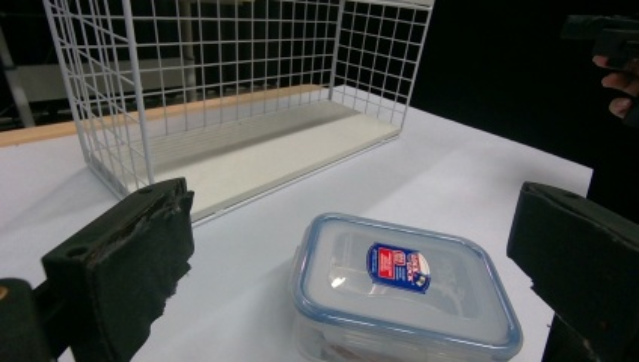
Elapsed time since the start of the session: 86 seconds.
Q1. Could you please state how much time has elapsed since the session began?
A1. 86 seconds have elapsed since the session began.

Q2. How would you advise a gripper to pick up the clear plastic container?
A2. It should grasp the container gently by two opposite sides and keep it level while lifting.

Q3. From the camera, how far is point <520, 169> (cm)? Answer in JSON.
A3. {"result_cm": 47.6}

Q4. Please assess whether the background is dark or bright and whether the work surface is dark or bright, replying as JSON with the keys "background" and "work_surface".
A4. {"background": "dark", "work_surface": "bright"}

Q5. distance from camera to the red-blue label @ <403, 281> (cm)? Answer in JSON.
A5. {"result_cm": 18.8}

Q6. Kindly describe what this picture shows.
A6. The picture shows a lidded clear plastic container on a white surface between two dark gripper fingers, with a white wire rack behind it.

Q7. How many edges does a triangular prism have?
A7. Nine edges.

